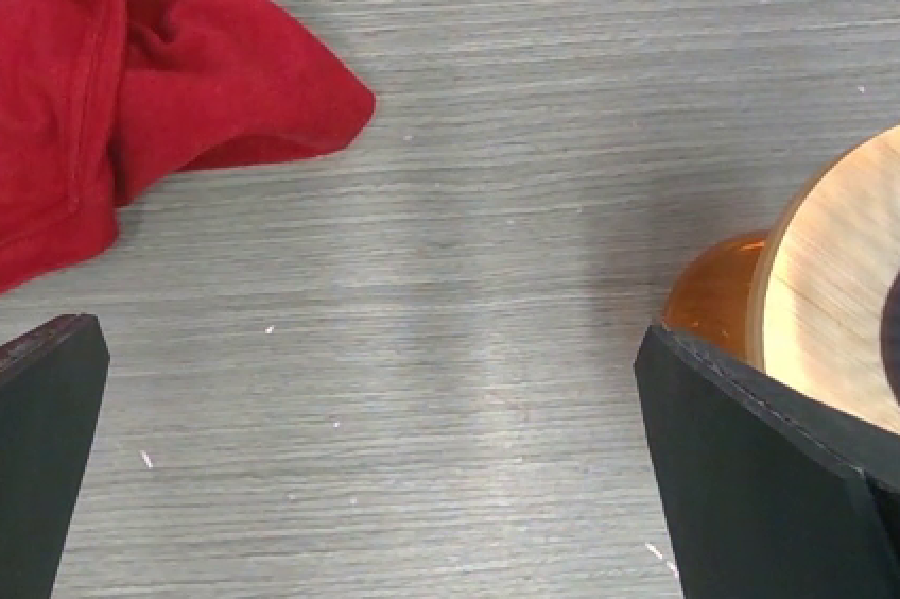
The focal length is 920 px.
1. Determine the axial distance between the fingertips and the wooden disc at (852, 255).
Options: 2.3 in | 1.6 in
2.3 in
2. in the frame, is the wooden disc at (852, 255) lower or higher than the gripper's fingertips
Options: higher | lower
higher
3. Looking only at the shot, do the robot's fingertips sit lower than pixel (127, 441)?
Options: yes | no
no
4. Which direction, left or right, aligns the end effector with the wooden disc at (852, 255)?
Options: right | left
right
